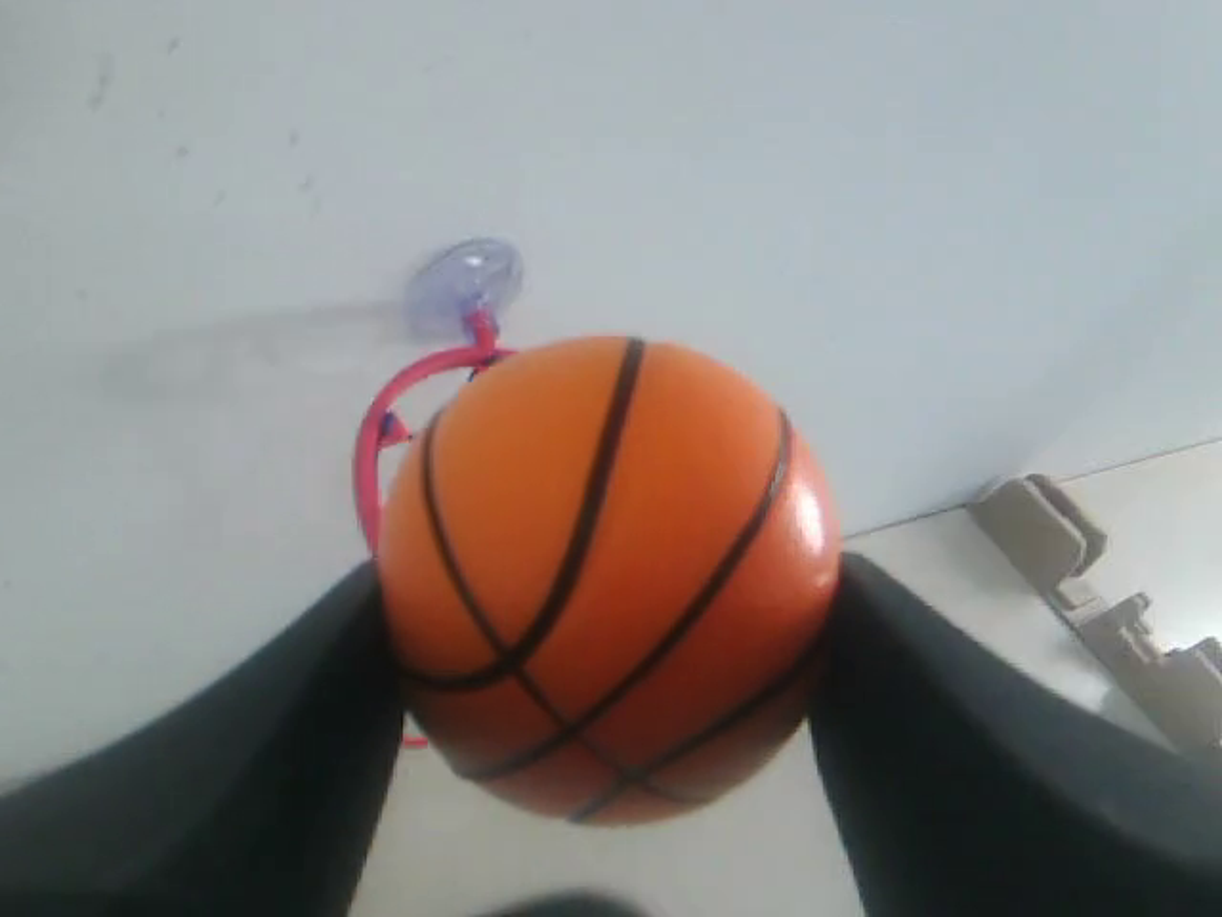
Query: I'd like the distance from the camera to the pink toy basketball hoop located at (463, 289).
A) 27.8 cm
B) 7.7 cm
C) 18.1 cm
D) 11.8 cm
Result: A
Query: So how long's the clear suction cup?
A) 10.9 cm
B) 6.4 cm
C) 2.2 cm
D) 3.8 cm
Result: D
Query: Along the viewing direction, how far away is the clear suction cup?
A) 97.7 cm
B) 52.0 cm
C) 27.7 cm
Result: C
